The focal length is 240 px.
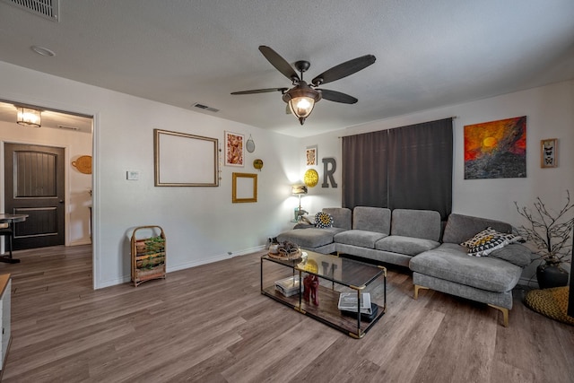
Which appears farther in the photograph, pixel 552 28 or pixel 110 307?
pixel 110 307

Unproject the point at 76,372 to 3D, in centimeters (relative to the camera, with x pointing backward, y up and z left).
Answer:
(-156, -120, 139)

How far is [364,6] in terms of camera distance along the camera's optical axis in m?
1.58

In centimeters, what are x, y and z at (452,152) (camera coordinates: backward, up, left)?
(-345, 58, -242)

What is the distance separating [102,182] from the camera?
114 inches

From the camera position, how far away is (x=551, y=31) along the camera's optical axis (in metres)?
1.82

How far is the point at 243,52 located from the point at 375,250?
306 centimetres

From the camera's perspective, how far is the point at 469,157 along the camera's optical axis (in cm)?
335

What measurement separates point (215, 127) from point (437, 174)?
3.61m

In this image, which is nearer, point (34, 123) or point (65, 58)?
point (65, 58)

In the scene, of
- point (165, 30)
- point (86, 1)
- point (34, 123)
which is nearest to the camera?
point (86, 1)

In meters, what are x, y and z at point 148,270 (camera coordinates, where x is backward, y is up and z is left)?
(-3.01, -1.01, 1.77)

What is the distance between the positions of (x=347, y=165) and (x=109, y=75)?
3.81 m

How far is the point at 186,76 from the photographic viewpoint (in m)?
2.56

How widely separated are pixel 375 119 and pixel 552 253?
9.41 feet

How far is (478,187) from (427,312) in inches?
79.9

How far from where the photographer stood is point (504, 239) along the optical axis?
255 cm

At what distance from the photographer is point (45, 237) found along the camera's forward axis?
15.6 ft

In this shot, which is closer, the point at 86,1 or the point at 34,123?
the point at 86,1

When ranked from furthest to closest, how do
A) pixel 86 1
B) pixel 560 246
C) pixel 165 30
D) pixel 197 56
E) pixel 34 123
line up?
pixel 34 123 → pixel 560 246 → pixel 197 56 → pixel 165 30 → pixel 86 1

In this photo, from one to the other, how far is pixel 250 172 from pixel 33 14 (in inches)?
125

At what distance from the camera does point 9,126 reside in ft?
14.3

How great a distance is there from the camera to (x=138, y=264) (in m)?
2.94
